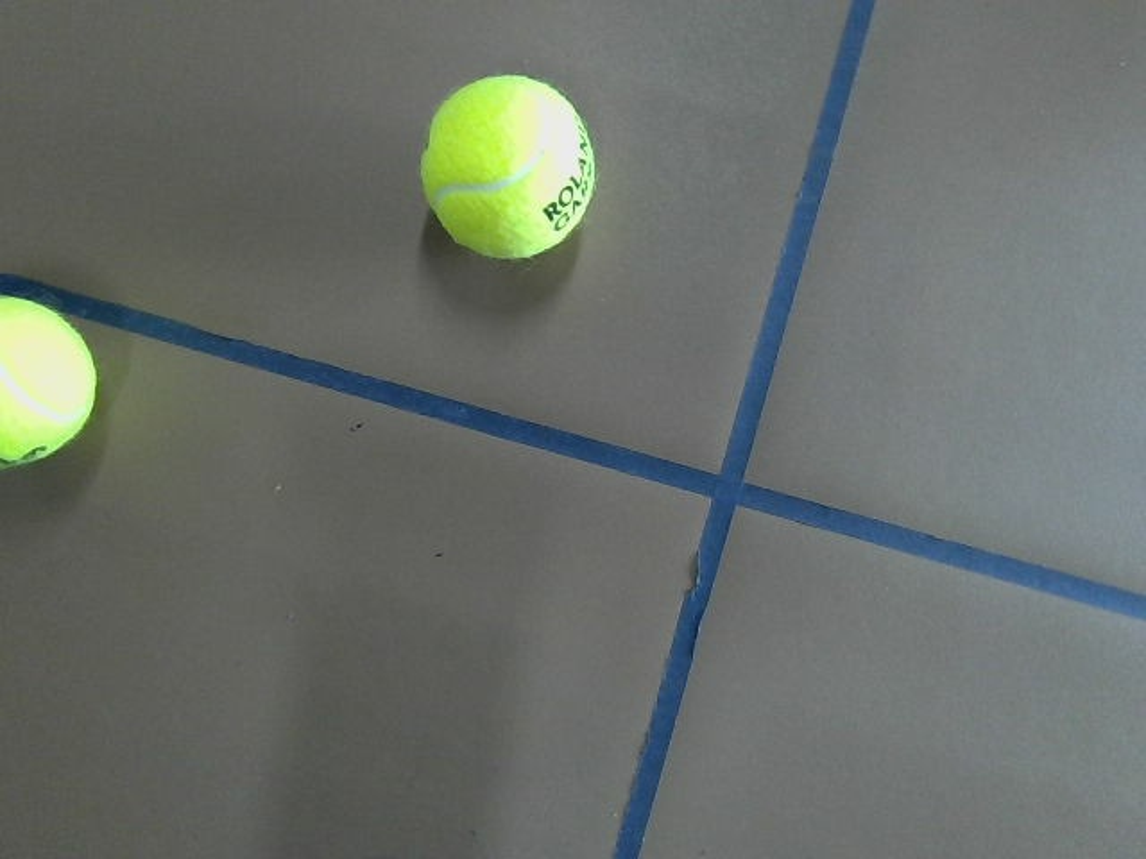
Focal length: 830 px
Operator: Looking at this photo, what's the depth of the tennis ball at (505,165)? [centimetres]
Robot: Around 29.6 cm.
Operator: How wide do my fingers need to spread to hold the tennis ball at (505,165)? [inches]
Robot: I'd estimate 2.6 in.
